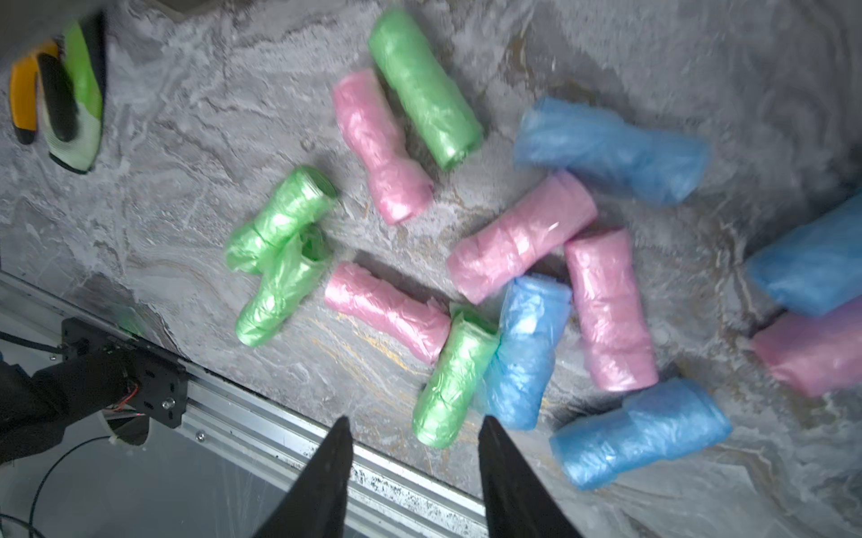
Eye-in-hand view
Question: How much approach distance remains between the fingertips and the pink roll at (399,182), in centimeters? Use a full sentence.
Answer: Moving straight along its axis, the tool tip reaches the level of the pink roll at (399,182) after 15.1 cm.

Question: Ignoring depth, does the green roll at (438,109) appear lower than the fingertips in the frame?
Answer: No.

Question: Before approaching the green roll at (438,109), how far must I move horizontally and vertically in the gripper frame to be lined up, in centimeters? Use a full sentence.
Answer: Aligning the claw with the green roll at (438,109) in the gripper frame takes 1.2 cm right and 8.4 cm up.

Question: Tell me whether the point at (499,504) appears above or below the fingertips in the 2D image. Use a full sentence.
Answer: In the 2D image, the point at (499,504) is below the fingertips.

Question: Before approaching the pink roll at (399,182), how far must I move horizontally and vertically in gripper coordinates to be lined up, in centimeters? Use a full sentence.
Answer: To center the pink roll at (399,182) on the tool axis, the gripper moves 1.5 cm left and 4.1 cm up.

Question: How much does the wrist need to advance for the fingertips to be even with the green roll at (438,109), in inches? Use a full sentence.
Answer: To be level with the green roll at (438,109), the gripper must still advance 6.4 in.

